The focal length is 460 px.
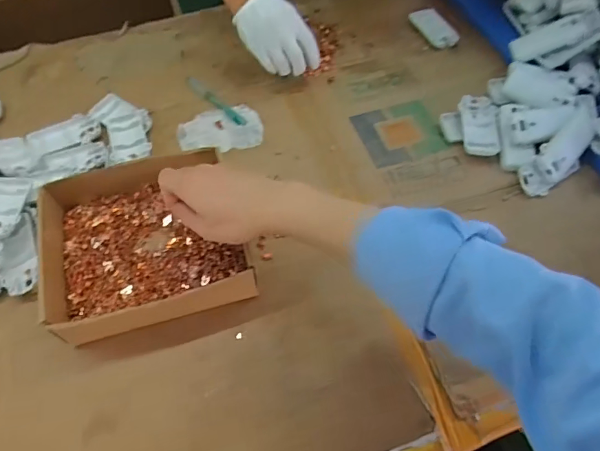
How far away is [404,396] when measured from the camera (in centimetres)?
45.9

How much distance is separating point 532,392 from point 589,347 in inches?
1.99

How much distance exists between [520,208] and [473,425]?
27.7 cm

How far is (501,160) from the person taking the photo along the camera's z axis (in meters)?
0.599

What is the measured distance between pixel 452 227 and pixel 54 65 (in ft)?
2.251

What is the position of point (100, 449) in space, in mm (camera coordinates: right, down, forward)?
(-196, 220, 445)

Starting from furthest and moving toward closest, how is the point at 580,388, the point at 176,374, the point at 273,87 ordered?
the point at 273,87
the point at 176,374
the point at 580,388

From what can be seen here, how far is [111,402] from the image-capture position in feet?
1.530

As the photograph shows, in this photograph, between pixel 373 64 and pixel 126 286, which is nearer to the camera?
pixel 126 286

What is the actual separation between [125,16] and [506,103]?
823 mm

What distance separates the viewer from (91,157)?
2.011 ft

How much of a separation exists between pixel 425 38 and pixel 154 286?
1.831 ft

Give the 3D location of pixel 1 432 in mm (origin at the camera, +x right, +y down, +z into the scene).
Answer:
(-295, 204, 447)

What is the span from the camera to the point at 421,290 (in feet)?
1.104

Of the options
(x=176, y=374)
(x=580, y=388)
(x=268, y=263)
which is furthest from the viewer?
(x=268, y=263)

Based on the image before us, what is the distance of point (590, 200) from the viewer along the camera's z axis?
22.30 inches

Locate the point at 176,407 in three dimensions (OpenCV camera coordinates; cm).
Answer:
(-12.5, 18.4, 45.9)

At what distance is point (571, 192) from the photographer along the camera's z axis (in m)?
0.572

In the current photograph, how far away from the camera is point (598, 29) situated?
1.918 ft

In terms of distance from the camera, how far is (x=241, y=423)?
1.488ft

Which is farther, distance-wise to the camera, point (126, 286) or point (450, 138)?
point (450, 138)

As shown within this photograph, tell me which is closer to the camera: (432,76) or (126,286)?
(126,286)

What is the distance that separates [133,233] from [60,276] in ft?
0.310
